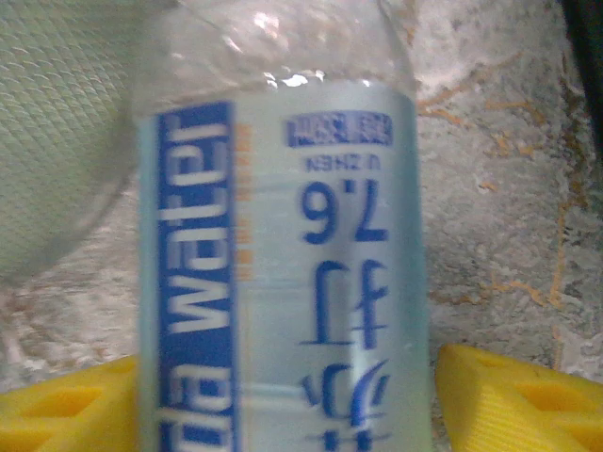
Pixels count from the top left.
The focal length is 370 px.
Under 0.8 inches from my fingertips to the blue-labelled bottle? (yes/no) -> No.
